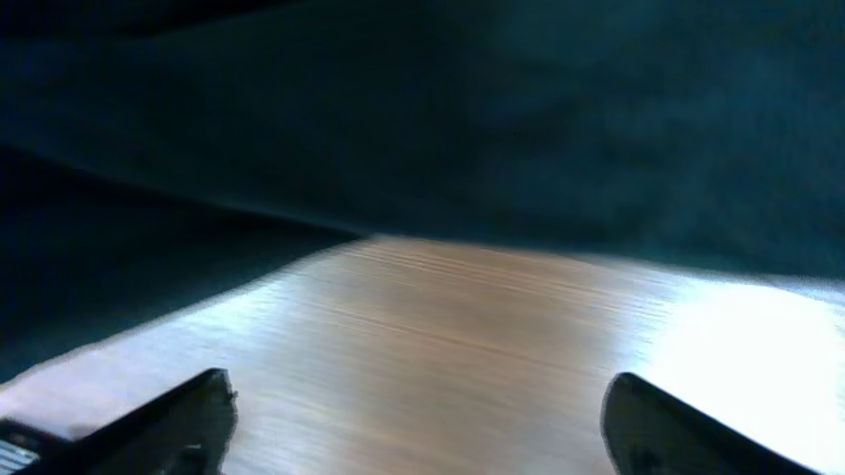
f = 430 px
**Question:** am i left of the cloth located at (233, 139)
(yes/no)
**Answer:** no

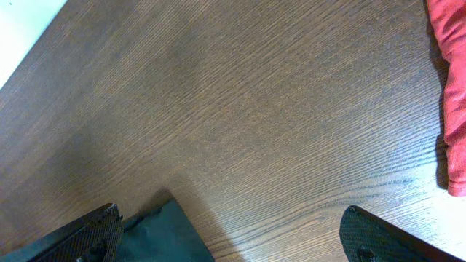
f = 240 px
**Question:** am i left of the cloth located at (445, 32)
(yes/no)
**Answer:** yes

